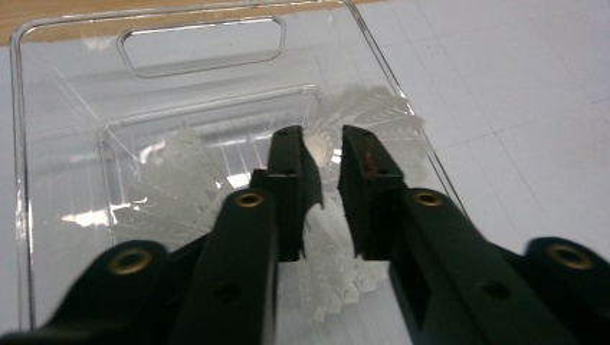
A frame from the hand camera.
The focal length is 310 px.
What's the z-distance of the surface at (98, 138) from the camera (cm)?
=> 19.2
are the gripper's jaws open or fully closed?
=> they're slightly open, with a narrow gap between them.
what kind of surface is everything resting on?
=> it's a white surface with faint grid lines, with a bit of wood showing at the top edge.
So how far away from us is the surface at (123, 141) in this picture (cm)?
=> 19.4
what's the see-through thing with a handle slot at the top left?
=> a clear plastic tray or lid
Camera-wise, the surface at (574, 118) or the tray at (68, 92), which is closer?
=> tray at (68, 92)
